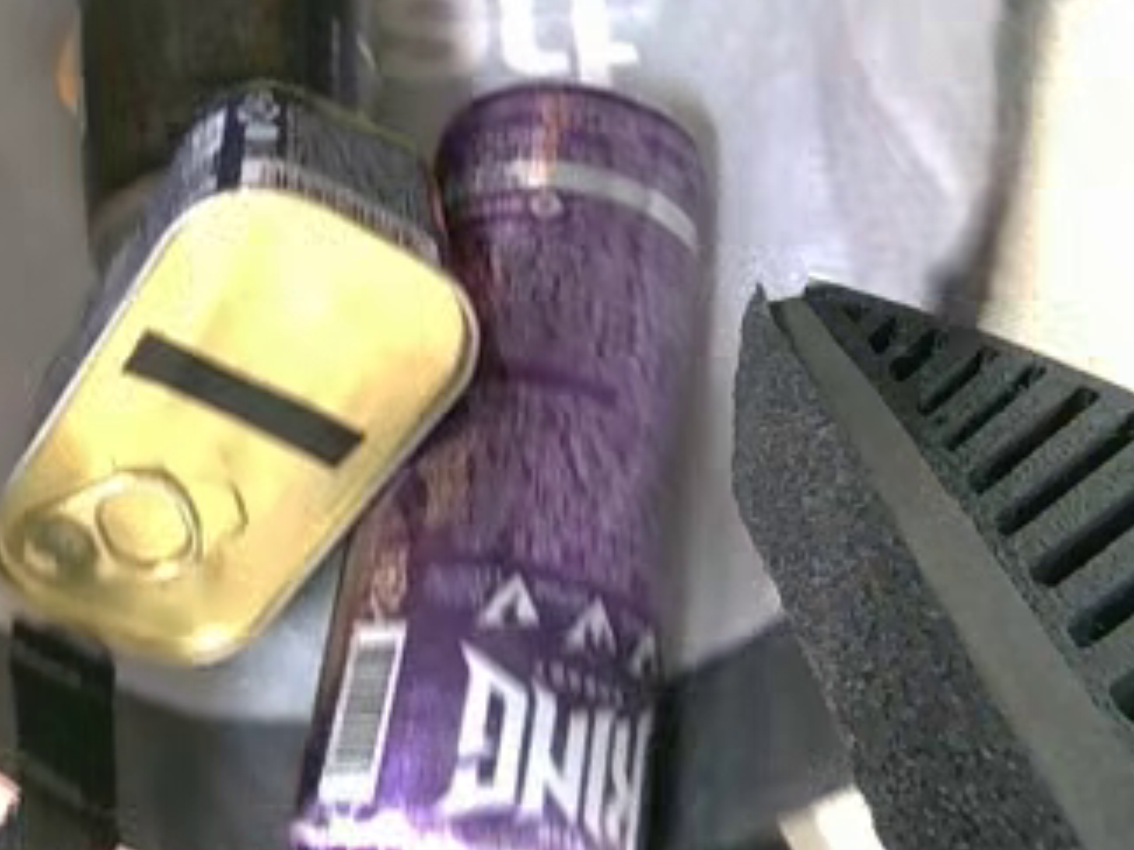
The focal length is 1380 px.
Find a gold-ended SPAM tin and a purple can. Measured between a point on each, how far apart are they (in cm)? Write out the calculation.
Gold-ended SPAM tin: at (271, 348), depth ≈ 22.8 cm
Purple can: at (474, 802), depth ≈ 20.1 cm
Offset across the image ≈ 7.2 cm
Depth offset = 22.8 - 20.1 = 2.7 cm
Straight-line distance = √(offset across the image² + depth offset²) = √(7.2² + 2.7²) = 7.7 cm
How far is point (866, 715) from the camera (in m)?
0.088
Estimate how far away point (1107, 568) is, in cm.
7.7
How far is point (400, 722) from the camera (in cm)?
21.0
